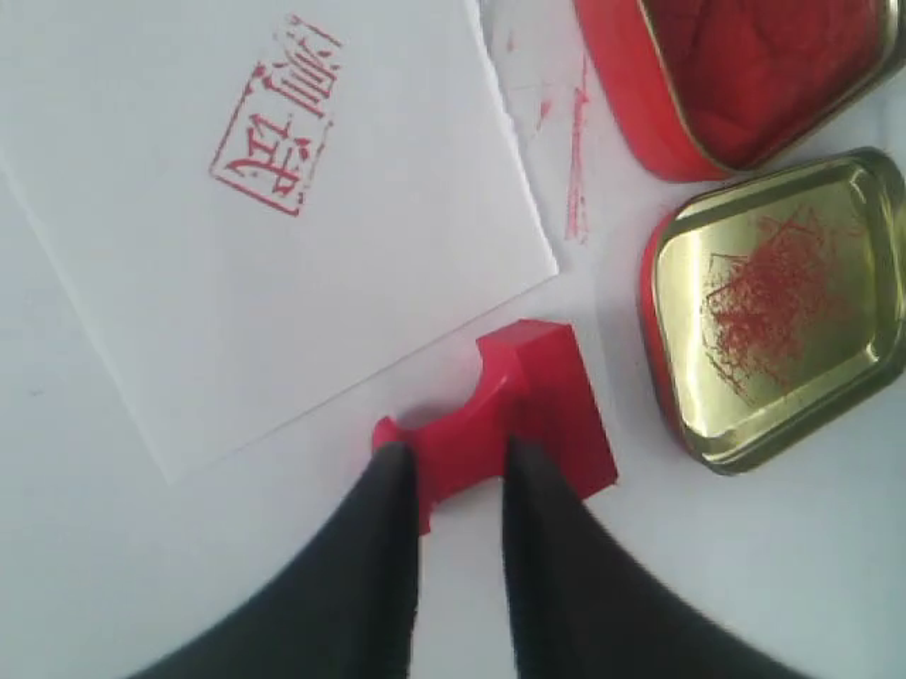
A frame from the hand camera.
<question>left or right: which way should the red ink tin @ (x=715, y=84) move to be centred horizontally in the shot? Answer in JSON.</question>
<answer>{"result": "left"}</answer>
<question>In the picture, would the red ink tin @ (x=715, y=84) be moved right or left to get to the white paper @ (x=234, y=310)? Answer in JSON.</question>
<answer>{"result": "left"}</answer>
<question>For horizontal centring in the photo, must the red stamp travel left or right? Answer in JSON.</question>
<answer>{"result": "right"}</answer>
